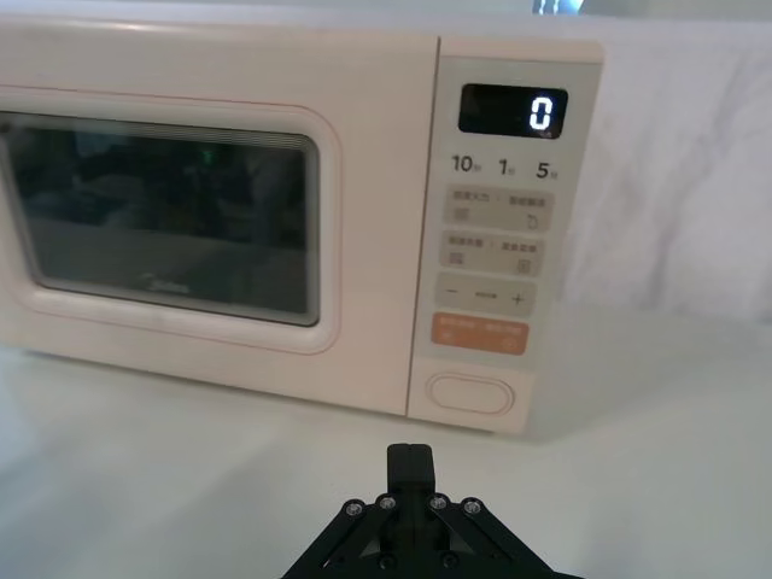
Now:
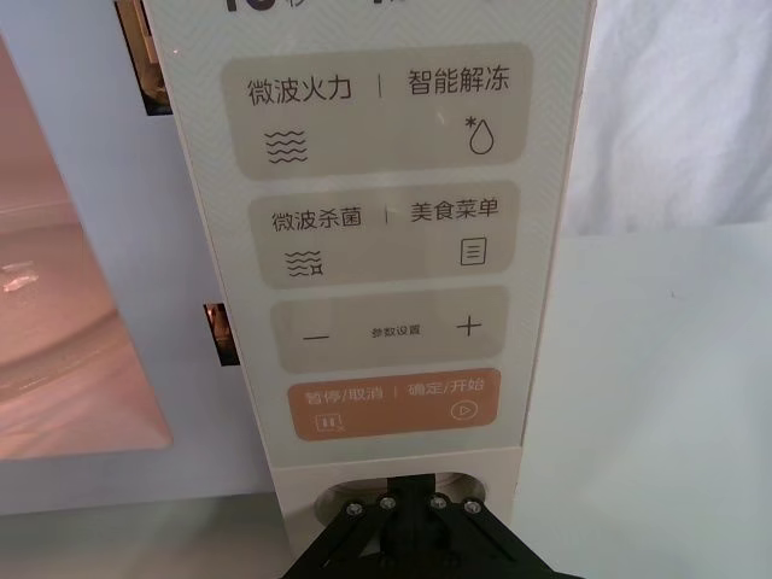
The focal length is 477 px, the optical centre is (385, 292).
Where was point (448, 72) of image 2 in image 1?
[523, 198]
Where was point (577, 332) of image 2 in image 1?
[601, 363]
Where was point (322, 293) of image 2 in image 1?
[460, 272]
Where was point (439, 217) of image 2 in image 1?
[512, 249]
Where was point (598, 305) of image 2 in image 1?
[624, 352]
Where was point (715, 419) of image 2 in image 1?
[678, 426]
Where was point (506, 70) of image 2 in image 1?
[544, 201]
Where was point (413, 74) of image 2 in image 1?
[511, 197]
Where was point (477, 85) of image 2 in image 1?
[533, 204]
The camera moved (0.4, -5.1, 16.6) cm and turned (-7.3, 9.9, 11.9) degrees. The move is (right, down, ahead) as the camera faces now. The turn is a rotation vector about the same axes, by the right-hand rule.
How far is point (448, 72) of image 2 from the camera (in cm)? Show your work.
In image 1: (523, 198)
Lens distortion: small
Corrected for the turn = (523, 198) rotated by (7.3, -9.9, -11.9) degrees = (412, 119)
Parallax in y = 119 - 72 = 47 px
Pixels from centre = 119 - 292 = -173 px
Depth = (focal length * move down - pixels from centre * move ahead) / parallax = (477 * (-5.1) - (-173) * 16.6) / 47 = (-2432.7 - (-2871.8)) / 47 = 439.1 / 47 = 9.3 cm
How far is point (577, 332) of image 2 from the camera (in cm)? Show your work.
In image 1: (601, 363)
Lens distortion: small
Corrected for the turn = (601, 363) rotated by (7.3, -9.9, -11.9) degrees = (511, 265)
Parallax in y = 265 - 332 = -67 px
Pixels from centre = 265 - 292 = -27 px
Depth = (focal length * move down - pixels from centre * move ahead) / parallax = (477 * (-5.1) - (-27) * 16.6) / (-67) = (-2432.7 - (-448.2)) / (-67) = -1984.5 / (-67) = 29.6 cm
